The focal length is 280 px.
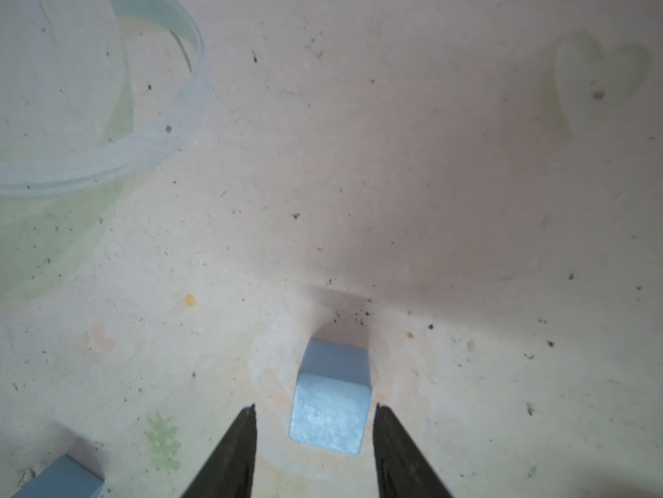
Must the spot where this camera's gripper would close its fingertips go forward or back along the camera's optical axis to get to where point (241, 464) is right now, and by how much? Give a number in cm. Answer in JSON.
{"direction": "back", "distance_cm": 2.1}

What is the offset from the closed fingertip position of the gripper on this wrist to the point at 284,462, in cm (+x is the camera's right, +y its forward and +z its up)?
(-1.9, 5.4, -5.3)

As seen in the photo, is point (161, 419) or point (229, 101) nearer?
point (229, 101)

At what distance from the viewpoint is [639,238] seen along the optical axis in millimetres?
122

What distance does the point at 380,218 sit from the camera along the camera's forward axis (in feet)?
0.421

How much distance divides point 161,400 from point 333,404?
107 millimetres

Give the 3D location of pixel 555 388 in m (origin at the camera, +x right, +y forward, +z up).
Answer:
(0.102, 0.130, -0.060)

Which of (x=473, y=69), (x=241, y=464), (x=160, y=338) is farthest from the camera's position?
(x=160, y=338)

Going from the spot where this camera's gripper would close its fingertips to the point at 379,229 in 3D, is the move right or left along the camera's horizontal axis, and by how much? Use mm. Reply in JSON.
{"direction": "right", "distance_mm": 28}

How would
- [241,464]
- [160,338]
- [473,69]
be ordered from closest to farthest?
[241,464], [473,69], [160,338]

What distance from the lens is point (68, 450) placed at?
15.7 cm

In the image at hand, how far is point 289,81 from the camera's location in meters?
0.125

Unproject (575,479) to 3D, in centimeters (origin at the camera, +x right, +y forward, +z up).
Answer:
(11.6, 13.4, -10.2)

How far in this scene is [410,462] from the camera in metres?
0.067

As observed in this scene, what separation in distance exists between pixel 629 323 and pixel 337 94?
0.508 ft

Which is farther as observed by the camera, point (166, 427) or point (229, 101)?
point (166, 427)

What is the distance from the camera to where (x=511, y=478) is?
0.448ft

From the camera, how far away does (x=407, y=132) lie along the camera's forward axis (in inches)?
4.88

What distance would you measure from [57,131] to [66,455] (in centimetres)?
17.7

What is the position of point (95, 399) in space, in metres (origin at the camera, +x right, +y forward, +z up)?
(-0.138, 0.151, -0.082)

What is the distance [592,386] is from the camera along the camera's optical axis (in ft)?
0.424

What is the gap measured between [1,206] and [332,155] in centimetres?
18.3

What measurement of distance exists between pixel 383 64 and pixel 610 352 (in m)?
0.152

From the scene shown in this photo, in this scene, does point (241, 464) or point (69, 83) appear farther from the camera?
point (69, 83)

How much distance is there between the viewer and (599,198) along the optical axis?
121mm

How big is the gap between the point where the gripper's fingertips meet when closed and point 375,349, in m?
0.052

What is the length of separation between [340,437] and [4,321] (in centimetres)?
20.3
